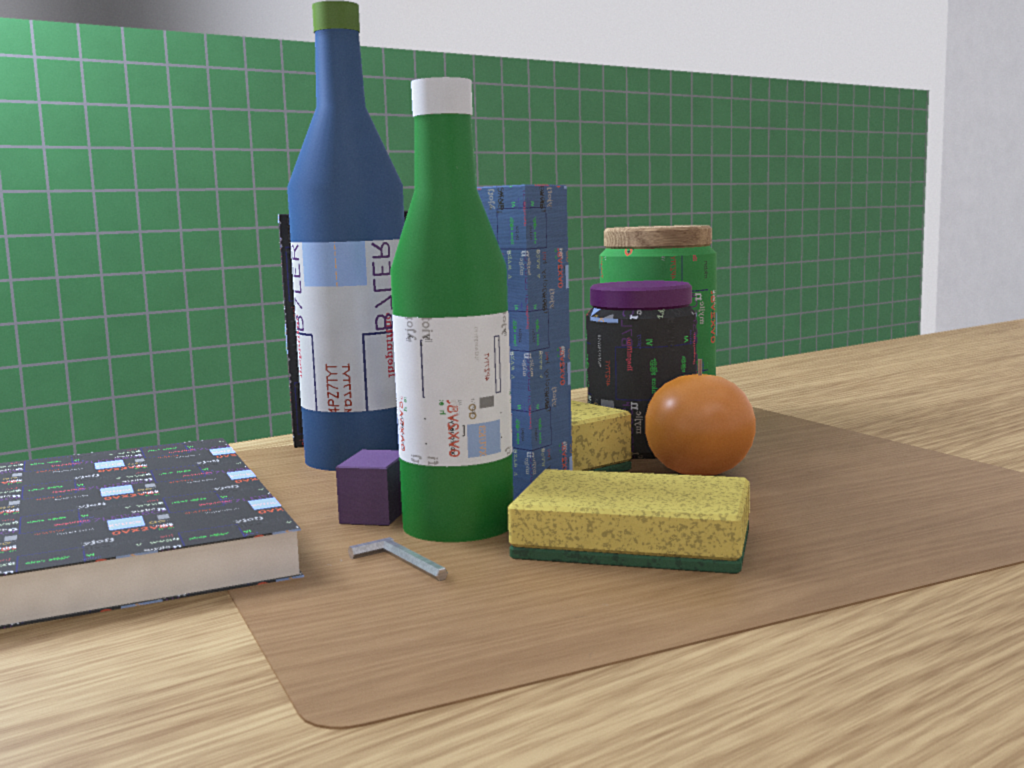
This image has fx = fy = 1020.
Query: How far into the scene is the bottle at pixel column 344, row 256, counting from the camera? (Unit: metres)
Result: 0.649 m
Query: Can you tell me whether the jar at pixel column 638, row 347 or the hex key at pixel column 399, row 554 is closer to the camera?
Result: the hex key
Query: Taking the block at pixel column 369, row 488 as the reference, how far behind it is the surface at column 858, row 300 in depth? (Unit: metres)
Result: 1.237 m
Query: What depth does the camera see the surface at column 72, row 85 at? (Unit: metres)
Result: 1.008 m
